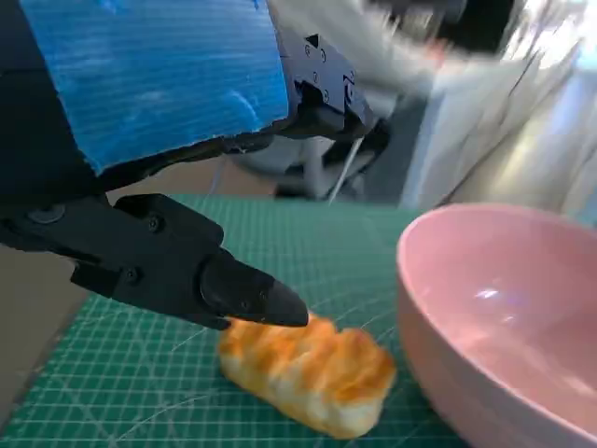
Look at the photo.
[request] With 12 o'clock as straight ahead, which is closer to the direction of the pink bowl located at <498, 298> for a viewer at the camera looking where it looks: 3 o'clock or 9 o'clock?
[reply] 3 o'clock
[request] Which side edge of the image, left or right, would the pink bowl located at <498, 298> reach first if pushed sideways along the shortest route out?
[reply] right
